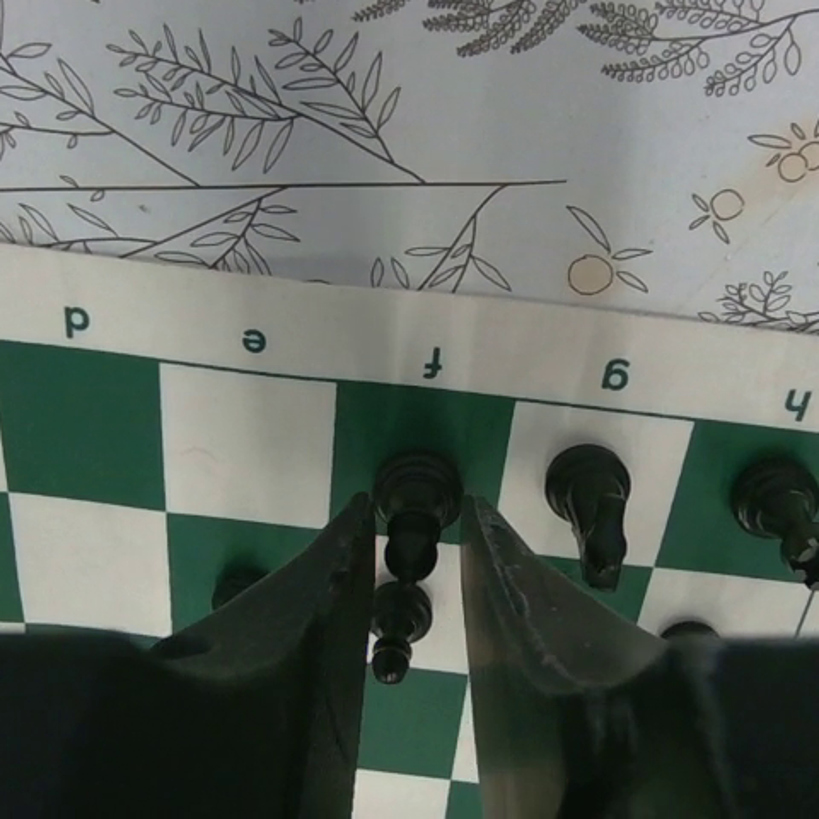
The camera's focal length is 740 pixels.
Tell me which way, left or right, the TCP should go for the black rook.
right

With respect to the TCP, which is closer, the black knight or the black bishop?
the black bishop

